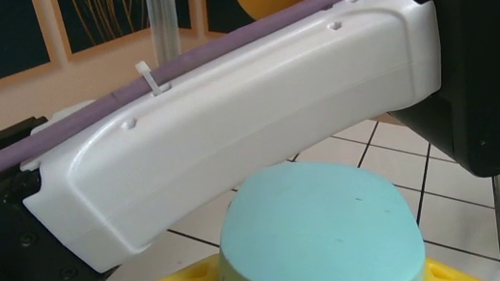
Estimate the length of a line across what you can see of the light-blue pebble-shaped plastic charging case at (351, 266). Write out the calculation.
True size ≈ 3.4 cm
Endpoints: (221, 266), (423, 266)
Size in pixels = 423 - 221 = 202 px
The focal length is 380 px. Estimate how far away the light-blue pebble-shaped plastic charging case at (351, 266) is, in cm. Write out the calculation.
Depth = focal length × true size / size in pixels = 380 × 3.4 / 202 = 6.4 cm
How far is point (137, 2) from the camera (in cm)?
78.4
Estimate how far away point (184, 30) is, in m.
0.86
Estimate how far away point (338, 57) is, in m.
0.16
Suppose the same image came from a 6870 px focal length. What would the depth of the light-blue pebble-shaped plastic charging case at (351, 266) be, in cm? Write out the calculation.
Depth = focal length × true size / size in pixels = 6870 × 3.4 / 202 = 115.6 cm
